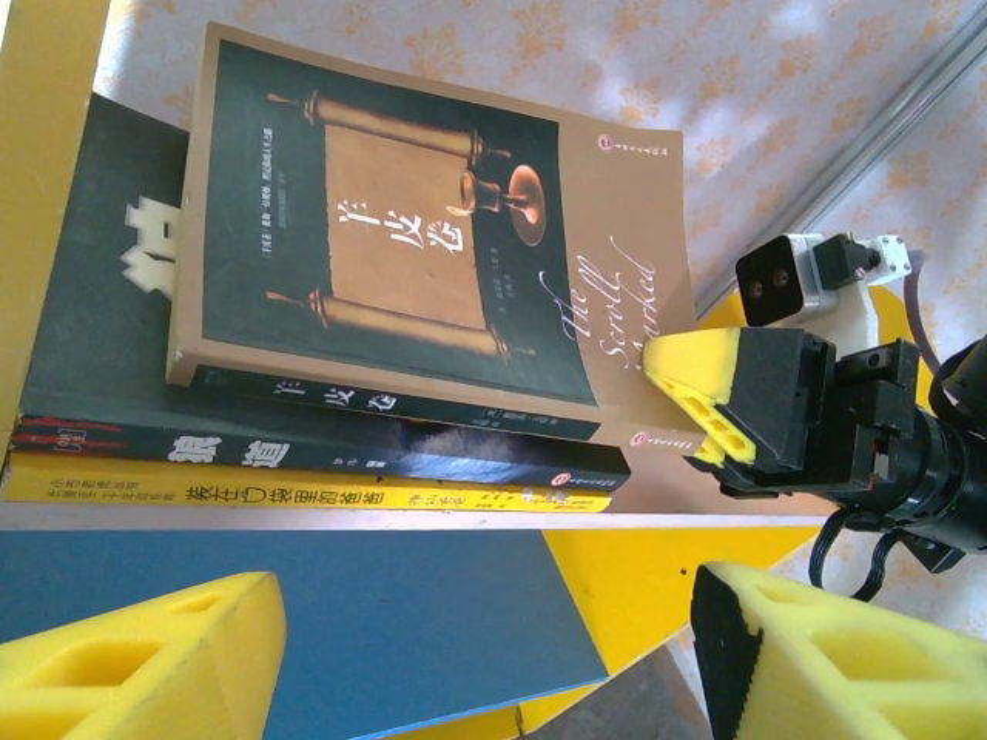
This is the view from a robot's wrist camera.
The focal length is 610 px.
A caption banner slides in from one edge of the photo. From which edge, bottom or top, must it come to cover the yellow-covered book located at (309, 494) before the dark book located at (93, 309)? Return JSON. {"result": "bottom"}
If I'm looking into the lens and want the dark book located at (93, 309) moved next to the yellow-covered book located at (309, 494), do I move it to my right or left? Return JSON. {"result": "left"}
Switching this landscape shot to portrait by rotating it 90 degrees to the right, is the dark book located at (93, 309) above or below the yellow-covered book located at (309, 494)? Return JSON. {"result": "above"}
